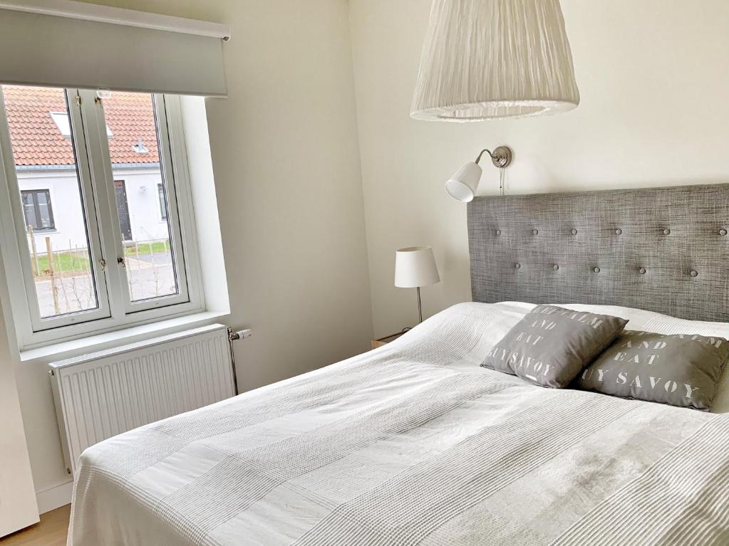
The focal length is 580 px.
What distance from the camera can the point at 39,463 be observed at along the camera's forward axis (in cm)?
256

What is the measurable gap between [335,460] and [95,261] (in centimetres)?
178

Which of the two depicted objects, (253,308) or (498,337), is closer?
(498,337)

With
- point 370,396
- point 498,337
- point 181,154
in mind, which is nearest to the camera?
point 370,396

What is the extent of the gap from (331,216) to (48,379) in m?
1.71

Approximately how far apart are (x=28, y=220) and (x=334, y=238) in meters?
1.60

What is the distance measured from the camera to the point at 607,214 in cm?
247

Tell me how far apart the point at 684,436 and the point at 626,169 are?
1.30 meters

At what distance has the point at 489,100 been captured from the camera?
144cm

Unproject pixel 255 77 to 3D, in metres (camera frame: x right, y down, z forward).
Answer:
(-0.58, -1.03, 3.09)

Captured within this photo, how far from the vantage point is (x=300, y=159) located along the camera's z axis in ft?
10.9

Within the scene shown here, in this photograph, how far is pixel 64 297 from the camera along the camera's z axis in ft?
8.94

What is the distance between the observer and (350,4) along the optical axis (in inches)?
136

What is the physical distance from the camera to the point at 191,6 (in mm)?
2840

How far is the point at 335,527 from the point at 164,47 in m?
2.32

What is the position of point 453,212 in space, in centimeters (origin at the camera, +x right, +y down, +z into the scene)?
(48, -33, 315)

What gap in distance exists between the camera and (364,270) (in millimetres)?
3688

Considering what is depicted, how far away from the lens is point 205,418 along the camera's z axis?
196 centimetres

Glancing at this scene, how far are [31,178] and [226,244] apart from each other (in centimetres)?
92

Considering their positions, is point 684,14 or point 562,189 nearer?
point 684,14

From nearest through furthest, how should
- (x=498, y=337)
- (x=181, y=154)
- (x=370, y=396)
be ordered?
(x=370, y=396) → (x=498, y=337) → (x=181, y=154)

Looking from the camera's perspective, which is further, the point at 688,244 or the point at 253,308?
the point at 253,308

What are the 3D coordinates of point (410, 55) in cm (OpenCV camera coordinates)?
(25, -119, 319)
